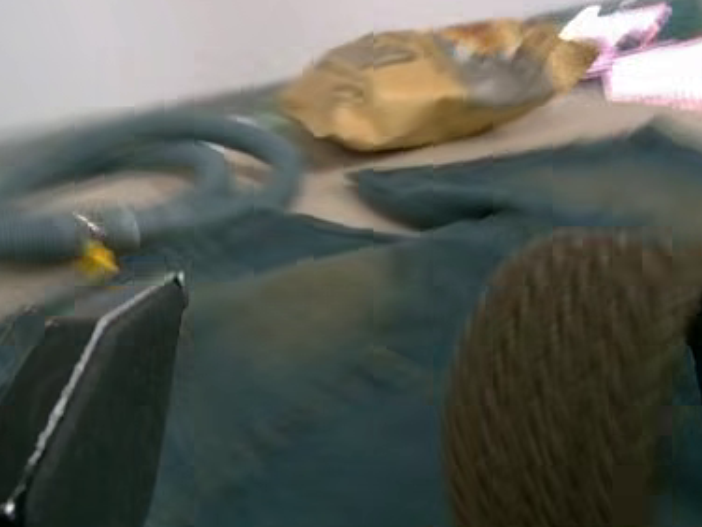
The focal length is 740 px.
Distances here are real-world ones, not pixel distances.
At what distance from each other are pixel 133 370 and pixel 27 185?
49.3cm

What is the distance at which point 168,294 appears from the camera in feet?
0.314

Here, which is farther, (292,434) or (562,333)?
(292,434)

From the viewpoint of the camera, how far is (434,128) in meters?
0.571

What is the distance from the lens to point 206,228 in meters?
0.426

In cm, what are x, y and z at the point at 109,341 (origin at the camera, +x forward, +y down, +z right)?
(7.5, 0.8, -2.4)

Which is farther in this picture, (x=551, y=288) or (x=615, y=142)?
(x=615, y=142)

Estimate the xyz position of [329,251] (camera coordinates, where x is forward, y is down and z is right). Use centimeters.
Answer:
(39.8, -0.7, -1.1)

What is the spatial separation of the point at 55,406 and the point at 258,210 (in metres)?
0.388

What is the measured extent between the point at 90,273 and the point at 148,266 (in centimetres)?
3.0

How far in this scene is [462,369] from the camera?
99 mm

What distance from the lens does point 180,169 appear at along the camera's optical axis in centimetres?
55.5

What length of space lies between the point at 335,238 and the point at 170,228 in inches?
3.59

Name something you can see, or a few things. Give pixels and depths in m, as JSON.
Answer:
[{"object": "strap", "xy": [561, 423], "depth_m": 0.087}]

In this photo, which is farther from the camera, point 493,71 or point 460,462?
point 493,71

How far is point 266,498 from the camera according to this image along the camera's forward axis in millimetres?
235

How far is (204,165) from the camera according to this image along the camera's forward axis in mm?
540

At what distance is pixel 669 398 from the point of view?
0.084 m
